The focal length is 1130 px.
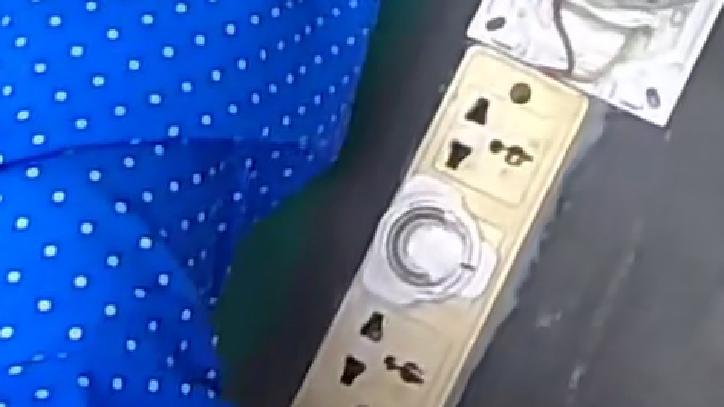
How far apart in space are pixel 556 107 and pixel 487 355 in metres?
0.10

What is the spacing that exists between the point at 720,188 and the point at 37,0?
264 millimetres

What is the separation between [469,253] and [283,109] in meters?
0.11

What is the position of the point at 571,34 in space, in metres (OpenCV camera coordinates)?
(0.084, -0.068, 0.443)

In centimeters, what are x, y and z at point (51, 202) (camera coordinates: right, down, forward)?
(-7.5, 0.0, 28.8)

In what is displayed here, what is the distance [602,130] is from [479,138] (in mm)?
54

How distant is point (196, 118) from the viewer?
31.1cm

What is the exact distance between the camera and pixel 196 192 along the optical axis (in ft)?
1.05

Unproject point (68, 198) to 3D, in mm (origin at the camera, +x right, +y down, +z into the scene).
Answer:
(-72, -2, 290)

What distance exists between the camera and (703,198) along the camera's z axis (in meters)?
0.44

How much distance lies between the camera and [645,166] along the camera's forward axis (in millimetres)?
443

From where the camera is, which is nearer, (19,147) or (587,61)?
(19,147)

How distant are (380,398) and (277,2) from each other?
0.532 ft

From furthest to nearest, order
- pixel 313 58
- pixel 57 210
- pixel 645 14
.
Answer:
pixel 645 14, pixel 313 58, pixel 57 210

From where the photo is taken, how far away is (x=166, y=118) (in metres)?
0.31

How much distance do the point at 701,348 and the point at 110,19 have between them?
10.23 inches

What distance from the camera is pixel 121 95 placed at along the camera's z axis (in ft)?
0.99

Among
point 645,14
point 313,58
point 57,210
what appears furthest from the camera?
point 645,14

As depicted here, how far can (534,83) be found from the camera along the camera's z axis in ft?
1.39

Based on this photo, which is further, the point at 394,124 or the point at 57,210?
the point at 394,124

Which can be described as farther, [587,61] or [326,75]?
[587,61]

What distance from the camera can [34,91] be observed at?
0.986 ft

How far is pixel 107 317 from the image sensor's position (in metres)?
0.28
